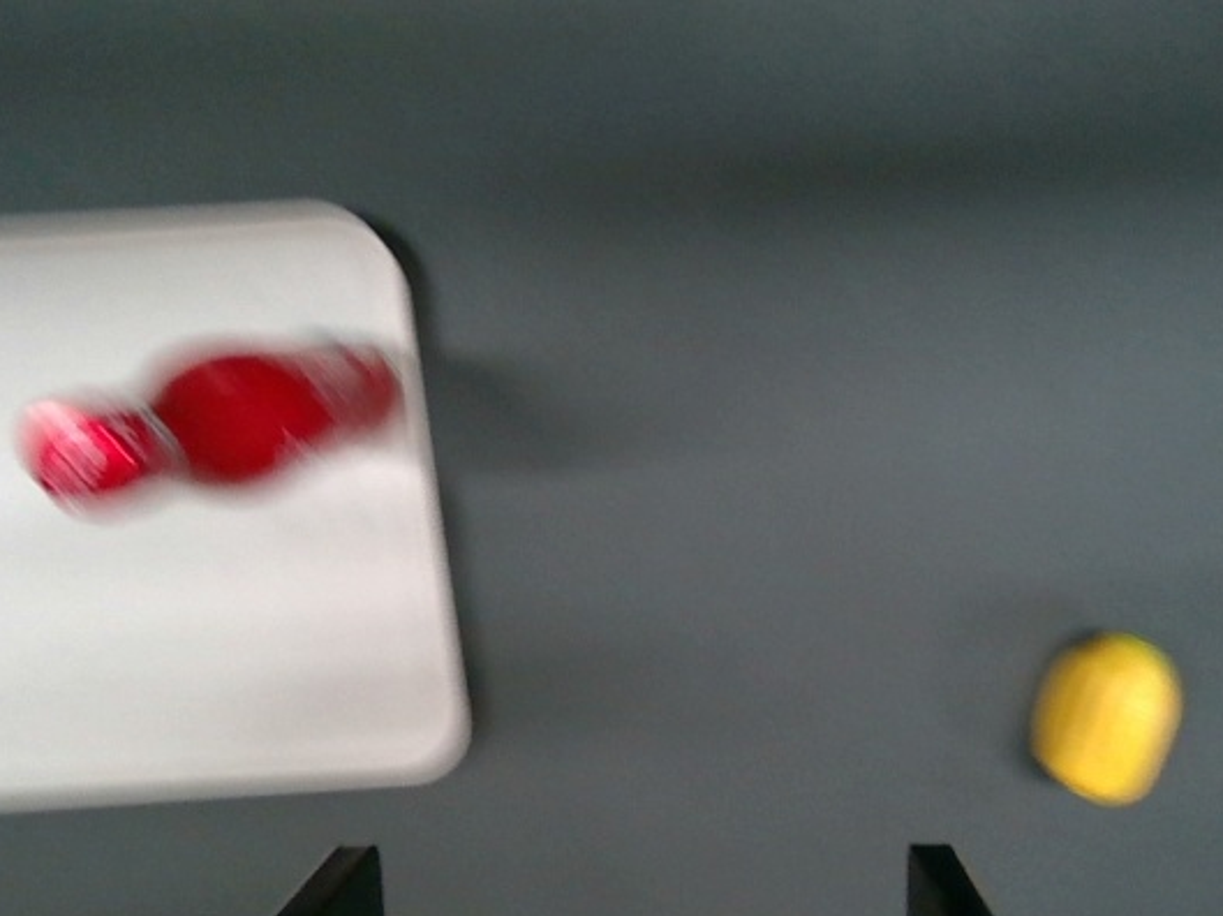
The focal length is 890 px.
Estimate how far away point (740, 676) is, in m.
0.438
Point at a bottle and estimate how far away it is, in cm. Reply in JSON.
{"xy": [230, 417], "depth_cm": 26.3}
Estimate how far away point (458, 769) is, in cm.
44.6
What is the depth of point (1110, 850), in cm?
47.2
